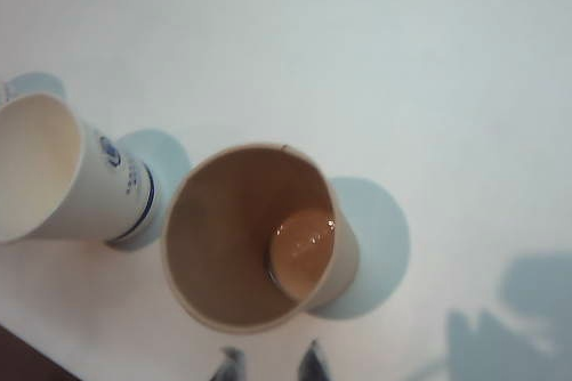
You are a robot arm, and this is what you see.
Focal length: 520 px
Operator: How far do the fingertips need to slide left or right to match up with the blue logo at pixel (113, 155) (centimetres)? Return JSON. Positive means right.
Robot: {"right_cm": -10.6}
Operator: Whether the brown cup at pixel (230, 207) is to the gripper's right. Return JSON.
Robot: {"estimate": false}
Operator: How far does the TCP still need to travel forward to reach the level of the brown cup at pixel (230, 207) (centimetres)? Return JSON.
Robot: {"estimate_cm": 13.5}
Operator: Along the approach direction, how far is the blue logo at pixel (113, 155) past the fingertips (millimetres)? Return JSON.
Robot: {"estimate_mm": 169}
